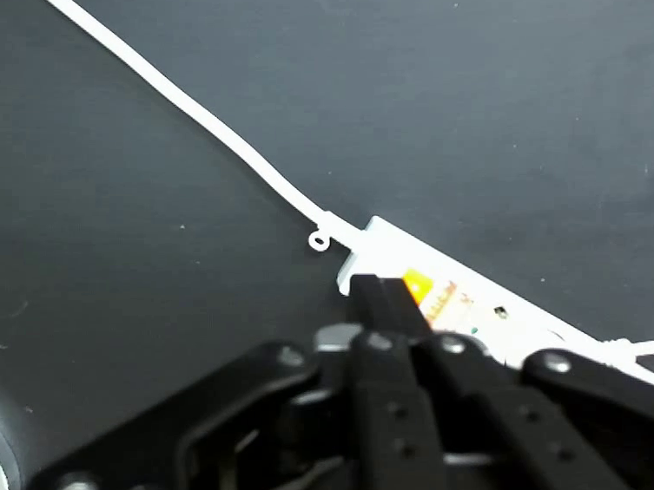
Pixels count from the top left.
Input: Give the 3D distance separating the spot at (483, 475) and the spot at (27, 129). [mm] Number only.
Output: 394
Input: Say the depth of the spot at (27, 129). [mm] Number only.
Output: 404
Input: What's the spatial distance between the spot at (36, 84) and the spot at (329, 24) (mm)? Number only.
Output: 192
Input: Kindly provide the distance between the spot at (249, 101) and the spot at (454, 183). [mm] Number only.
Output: 142
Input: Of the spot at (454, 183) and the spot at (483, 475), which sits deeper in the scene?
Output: spot at (454, 183)
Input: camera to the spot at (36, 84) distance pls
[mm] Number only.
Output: 399
